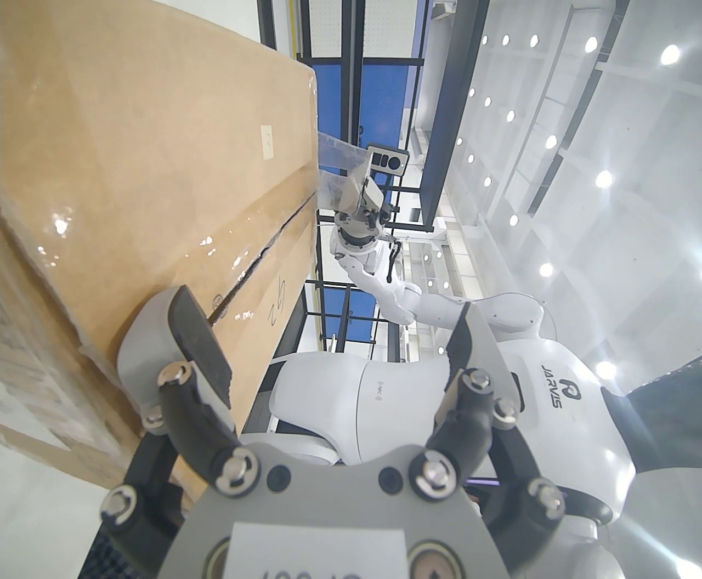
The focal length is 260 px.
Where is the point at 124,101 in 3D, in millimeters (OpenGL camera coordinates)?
(-63, 58, -73)

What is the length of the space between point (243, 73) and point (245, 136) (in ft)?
0.113

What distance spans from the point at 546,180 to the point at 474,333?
219.98 inches

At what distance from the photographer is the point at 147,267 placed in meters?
0.091

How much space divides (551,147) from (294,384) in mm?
5484

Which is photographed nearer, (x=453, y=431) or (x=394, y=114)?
(x=453, y=431)

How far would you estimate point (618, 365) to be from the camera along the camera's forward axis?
298.5cm

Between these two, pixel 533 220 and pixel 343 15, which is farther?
pixel 533 220

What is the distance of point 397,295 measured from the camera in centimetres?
62.2

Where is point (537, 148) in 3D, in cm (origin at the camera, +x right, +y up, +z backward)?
(335.7, 242.9, -415.7)

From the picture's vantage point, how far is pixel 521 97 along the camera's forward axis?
13.729ft

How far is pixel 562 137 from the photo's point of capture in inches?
148.70

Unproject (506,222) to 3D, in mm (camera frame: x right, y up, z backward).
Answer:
(3169, 1333, -4759)

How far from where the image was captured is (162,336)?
0.076 m

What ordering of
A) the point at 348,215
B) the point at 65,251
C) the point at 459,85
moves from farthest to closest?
1. the point at 459,85
2. the point at 348,215
3. the point at 65,251

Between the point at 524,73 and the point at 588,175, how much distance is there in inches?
82.21

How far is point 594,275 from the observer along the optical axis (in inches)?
138.43

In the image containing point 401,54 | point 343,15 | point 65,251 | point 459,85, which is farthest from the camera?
point 401,54

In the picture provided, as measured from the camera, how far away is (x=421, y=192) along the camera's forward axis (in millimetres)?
1122

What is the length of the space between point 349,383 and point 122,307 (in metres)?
0.494

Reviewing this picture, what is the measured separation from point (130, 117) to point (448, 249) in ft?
18.920

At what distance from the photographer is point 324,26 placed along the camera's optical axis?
2173 mm

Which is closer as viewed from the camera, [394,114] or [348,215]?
[348,215]
